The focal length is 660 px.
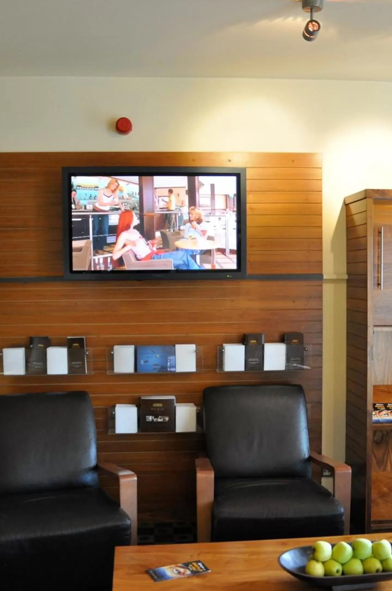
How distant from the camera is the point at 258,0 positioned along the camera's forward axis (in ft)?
9.93

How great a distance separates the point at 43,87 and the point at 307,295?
2.15 meters

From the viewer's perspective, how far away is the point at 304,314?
4317mm

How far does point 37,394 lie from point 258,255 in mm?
1624

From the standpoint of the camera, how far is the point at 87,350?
4.18 metres

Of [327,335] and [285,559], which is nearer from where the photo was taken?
[285,559]

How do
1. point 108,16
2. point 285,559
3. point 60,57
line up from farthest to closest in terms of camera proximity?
point 60,57 → point 108,16 → point 285,559

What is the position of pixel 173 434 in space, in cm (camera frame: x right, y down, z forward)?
(-14, 90, 429)

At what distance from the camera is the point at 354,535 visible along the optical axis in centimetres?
303

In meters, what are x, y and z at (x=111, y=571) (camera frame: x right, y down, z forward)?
(-0.41, 1.35, 3.23)

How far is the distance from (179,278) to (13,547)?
5.90 ft

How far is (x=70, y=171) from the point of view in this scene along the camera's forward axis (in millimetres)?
4015

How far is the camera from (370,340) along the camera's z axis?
397cm

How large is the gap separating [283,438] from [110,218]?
5.56ft

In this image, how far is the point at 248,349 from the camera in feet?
13.7

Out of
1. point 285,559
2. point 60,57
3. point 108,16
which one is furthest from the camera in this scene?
point 60,57

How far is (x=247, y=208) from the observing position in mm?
4257

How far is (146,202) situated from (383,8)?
1.70m

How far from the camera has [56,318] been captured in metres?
4.20

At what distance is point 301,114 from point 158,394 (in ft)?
6.69

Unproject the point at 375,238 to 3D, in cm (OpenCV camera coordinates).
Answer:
(108, -34, 399)

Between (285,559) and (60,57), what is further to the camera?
(60,57)

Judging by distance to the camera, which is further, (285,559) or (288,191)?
(288,191)
